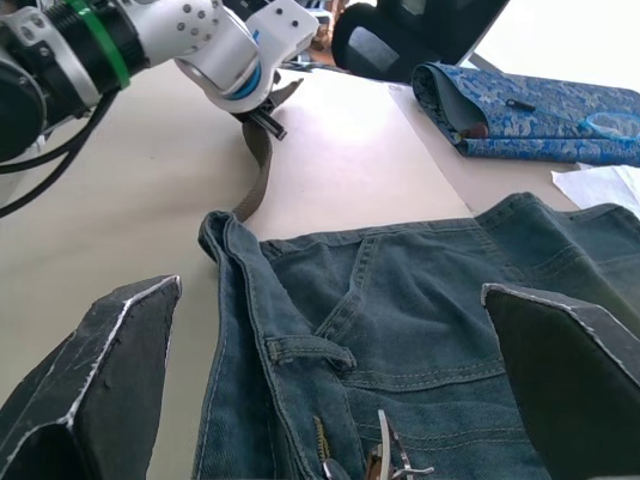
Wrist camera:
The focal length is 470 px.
**Does pixel x=235, y=160 fall at a range of less than 26 in from the camera? (yes/no)**
yes

**How far is pixel x=430, y=268 located from pixel x=267, y=55 in inches?**
~8.2 in

**Compute the depth difference, pixel x=267, y=55 minus pixel x=0, y=292. Report lengths in inches.**
~4.4 in

**Compare pixel x=430, y=268 with pixel x=254, y=455: which one is closer to the camera?**
pixel x=254, y=455

**So how far away from us is pixel x=145, y=356 in this picture in inches?**
~3.2 in

